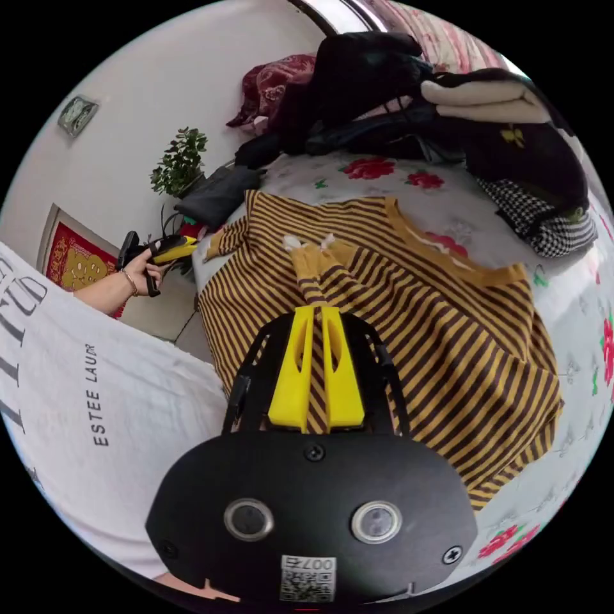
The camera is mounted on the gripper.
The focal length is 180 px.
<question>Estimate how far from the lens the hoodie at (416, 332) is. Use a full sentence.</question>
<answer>Relative to the camera, the hoodie at (416, 332) sits at a depth of 14.0 centimeters.</answer>
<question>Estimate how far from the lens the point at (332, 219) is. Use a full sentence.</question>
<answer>Relative to the camera, the point at (332, 219) sits at a depth of 25.5 centimeters.</answer>
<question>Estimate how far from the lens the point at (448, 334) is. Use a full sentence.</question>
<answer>Relative to the camera, the point at (448, 334) sits at a depth of 12.1 centimeters.</answer>
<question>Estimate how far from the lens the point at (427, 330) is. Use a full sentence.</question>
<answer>Relative to the camera, the point at (427, 330) sits at a depth of 13.5 centimeters.</answer>
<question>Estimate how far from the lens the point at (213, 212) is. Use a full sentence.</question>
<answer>Relative to the camera, the point at (213, 212) sits at a depth of 42.4 centimeters.</answer>
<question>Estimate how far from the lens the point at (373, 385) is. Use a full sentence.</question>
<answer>Relative to the camera, the point at (373, 385) sits at a depth of 6.8 centimeters.</answer>
